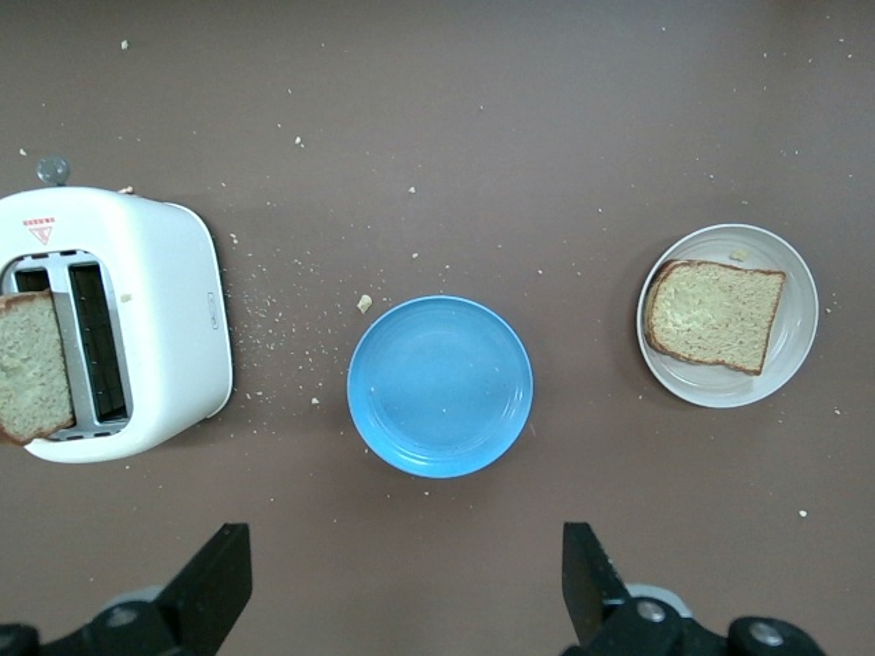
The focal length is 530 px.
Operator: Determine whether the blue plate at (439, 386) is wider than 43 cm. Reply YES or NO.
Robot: NO.
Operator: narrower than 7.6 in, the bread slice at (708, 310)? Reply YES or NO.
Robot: YES.
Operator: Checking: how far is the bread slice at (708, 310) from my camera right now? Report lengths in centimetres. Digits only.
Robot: 56.4
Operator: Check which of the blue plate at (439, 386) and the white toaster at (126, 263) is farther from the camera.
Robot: blue plate
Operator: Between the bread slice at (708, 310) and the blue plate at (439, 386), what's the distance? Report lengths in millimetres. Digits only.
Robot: 300
